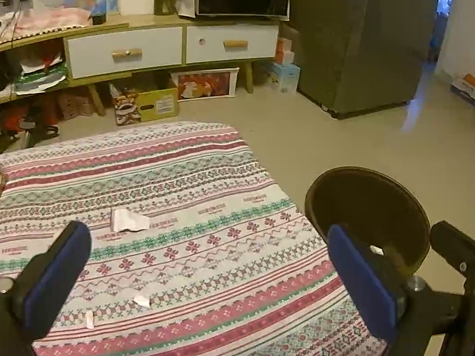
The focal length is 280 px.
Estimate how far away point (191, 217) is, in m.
0.37
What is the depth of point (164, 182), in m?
0.42
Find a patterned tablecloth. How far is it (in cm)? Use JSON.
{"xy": [197, 325], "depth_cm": 24.4}
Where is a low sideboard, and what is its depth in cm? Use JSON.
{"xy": [128, 54], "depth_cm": 104.2}
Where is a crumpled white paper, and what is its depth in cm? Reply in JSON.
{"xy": [128, 220], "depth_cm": 34.9}
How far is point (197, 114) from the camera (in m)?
1.22
